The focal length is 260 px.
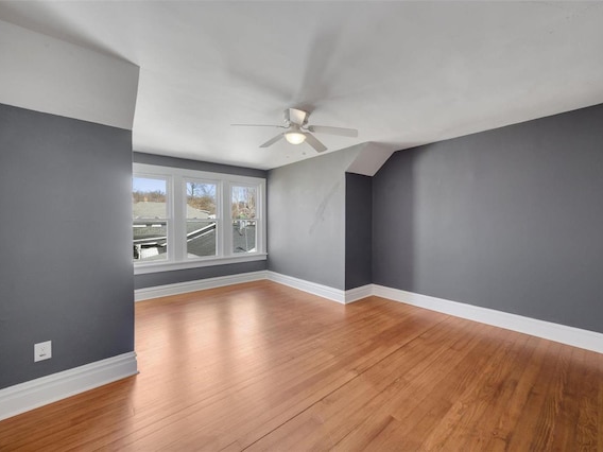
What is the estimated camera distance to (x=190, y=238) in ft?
16.9

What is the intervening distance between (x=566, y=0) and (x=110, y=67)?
2.82m

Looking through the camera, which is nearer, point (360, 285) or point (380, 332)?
point (380, 332)

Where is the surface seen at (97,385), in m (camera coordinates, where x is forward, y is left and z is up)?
(2.18, 1.62, -1.28)

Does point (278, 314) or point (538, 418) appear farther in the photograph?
point (278, 314)

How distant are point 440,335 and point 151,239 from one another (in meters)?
4.75

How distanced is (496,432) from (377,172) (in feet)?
12.2

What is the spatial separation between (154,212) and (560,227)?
19.1 feet

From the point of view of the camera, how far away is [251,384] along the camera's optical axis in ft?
7.12

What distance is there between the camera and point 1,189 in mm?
1876

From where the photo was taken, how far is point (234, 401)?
1964 mm

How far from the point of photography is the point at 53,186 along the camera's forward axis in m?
2.04

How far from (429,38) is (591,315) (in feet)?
10.4

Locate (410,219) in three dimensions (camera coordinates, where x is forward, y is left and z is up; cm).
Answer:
(411, -176, 11)

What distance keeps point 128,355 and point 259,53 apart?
2654mm

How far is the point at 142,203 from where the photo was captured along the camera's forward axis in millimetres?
4658

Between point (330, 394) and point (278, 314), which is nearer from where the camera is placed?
point (330, 394)

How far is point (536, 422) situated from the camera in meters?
1.66

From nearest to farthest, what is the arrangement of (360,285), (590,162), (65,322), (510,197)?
(65,322)
(590,162)
(510,197)
(360,285)

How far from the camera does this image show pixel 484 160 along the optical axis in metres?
3.29

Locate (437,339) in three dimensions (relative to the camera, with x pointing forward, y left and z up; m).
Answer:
(2.90, -1.57, -1.29)

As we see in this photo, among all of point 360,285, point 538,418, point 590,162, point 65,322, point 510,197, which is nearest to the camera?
point 538,418

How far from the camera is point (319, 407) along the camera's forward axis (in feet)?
6.13
